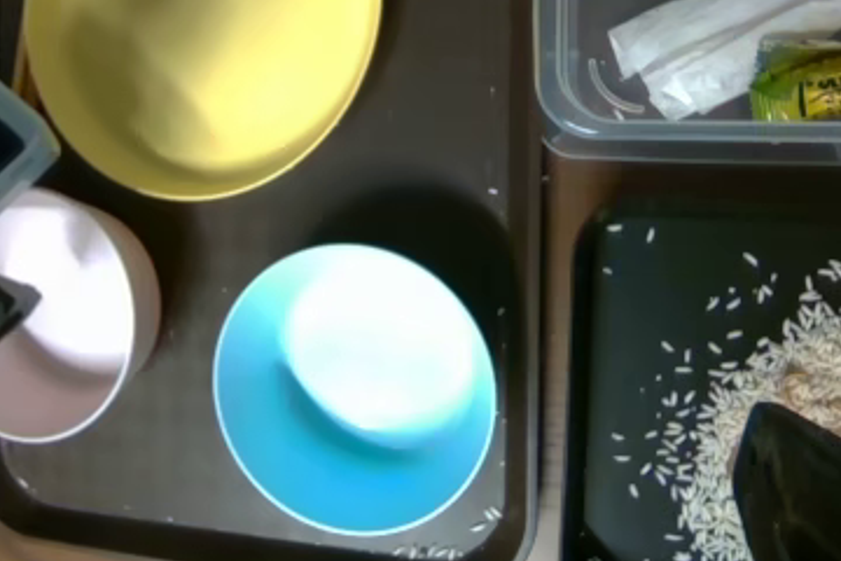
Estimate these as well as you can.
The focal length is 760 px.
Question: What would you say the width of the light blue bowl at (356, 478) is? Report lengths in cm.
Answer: 12 cm

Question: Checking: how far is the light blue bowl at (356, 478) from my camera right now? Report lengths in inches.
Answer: 13 in

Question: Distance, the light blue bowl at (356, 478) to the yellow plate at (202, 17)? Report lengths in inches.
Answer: 9 in

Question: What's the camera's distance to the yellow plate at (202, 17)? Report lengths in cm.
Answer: 38 cm

